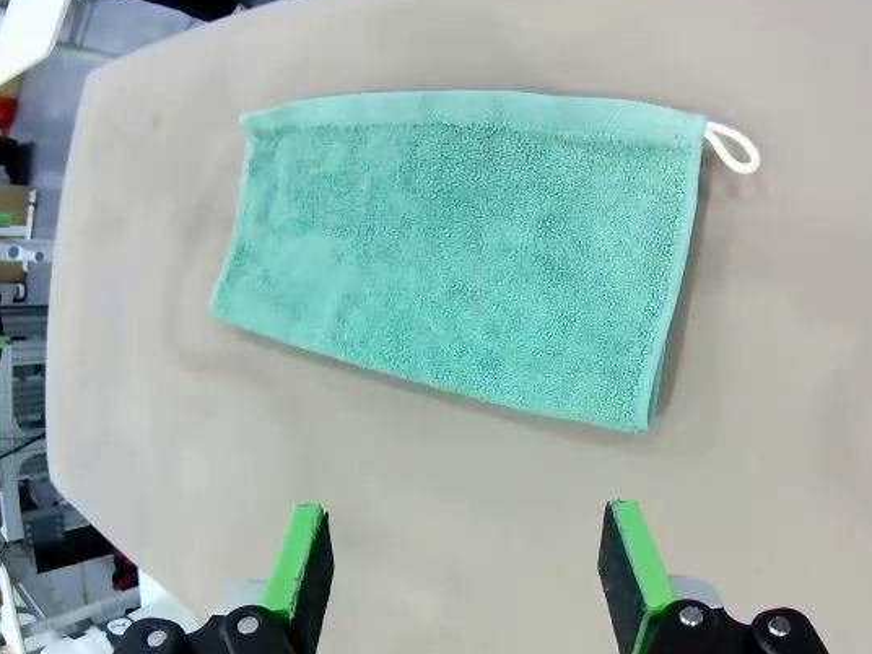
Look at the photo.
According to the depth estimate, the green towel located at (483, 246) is 34.4 centimeters from the camera.
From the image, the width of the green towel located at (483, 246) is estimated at 18.7 centimeters.
